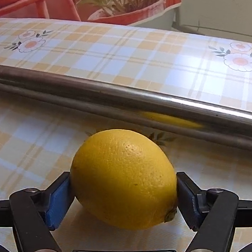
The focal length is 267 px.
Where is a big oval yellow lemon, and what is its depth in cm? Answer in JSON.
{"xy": [124, 178], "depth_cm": 11.0}
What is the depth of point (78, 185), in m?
0.12
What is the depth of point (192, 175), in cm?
17.7
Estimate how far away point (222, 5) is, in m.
1.12
